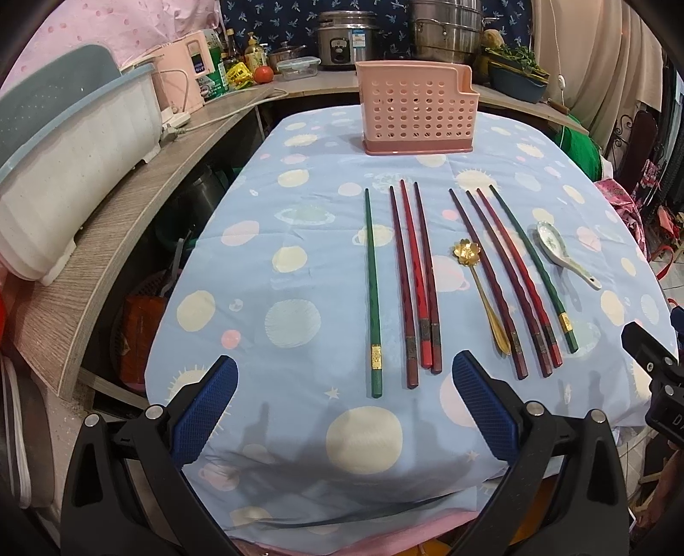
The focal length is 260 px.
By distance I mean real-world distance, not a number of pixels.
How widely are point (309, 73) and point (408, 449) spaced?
998mm

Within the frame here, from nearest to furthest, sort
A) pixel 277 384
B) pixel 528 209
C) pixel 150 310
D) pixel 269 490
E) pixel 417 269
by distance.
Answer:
pixel 269 490 → pixel 277 384 → pixel 417 269 → pixel 528 209 → pixel 150 310

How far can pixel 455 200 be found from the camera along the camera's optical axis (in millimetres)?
289

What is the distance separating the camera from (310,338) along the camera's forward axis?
20.5 cm

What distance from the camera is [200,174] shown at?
0.52 meters

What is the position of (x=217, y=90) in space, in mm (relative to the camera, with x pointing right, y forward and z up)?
(-408, 619, 608)

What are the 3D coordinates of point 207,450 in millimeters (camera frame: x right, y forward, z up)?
(-103, 149, -132)

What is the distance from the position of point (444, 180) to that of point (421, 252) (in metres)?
0.14

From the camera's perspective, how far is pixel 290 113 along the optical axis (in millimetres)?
678

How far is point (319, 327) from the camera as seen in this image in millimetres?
210

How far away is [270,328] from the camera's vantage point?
0.21 meters

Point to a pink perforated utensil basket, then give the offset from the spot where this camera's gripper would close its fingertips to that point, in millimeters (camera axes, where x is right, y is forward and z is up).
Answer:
[417, 109], offset (107, 181, 276)

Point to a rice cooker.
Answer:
(344, 41)

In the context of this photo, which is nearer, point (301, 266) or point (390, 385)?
point (390, 385)

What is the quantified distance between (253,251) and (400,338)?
6.85 inches

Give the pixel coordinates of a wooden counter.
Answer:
(107, 239)

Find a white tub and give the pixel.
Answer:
(64, 170)

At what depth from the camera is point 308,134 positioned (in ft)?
1.48

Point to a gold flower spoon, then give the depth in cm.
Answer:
(480,291), 21.4 cm

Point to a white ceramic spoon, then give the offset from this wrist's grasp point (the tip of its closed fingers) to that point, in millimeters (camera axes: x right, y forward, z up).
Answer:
(564, 256), offset (249, 87, 58)

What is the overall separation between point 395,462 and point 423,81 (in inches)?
16.45

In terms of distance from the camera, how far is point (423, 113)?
1.026 ft

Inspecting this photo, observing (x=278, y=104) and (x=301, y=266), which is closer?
(x=301, y=266)
